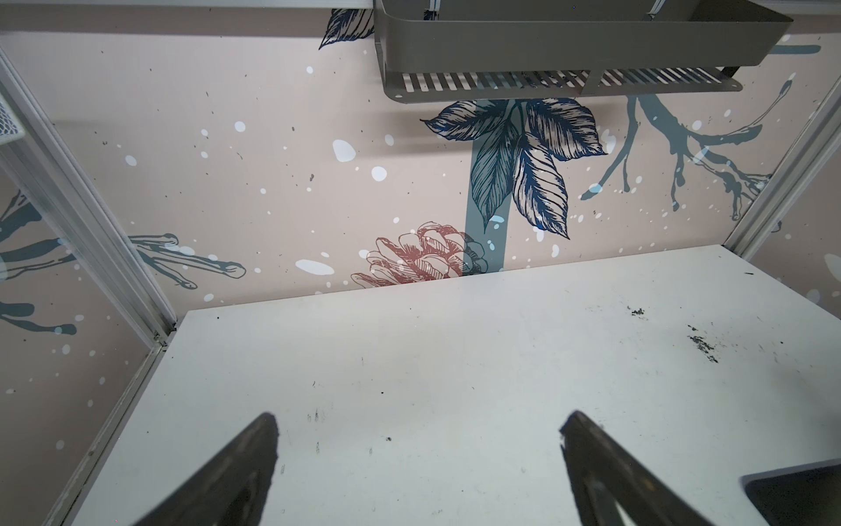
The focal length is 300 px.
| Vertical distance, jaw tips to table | 0.282 m. |
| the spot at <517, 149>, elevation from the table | 0.219 m. |
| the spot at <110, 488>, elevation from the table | 0.000 m. |
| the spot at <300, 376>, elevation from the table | 0.000 m. |
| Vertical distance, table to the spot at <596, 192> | 0.136 m. |
